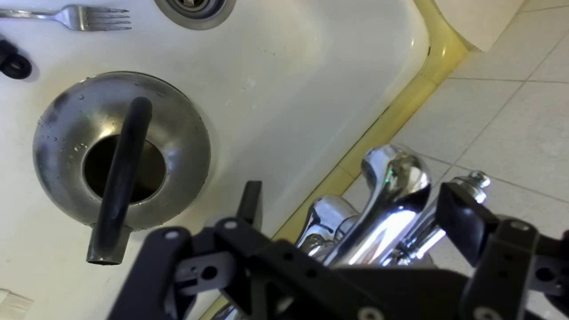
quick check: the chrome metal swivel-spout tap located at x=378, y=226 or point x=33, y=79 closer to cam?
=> The chrome metal swivel-spout tap located at x=378, y=226.
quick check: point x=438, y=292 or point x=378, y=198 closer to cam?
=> Point x=438, y=292.
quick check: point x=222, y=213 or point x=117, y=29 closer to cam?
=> Point x=117, y=29.
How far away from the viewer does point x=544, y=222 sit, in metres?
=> 0.222 meters.
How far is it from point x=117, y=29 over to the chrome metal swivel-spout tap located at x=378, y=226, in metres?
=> 0.396 meters.
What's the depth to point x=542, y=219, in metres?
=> 0.224 meters.
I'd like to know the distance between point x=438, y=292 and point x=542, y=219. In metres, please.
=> 0.193 meters.
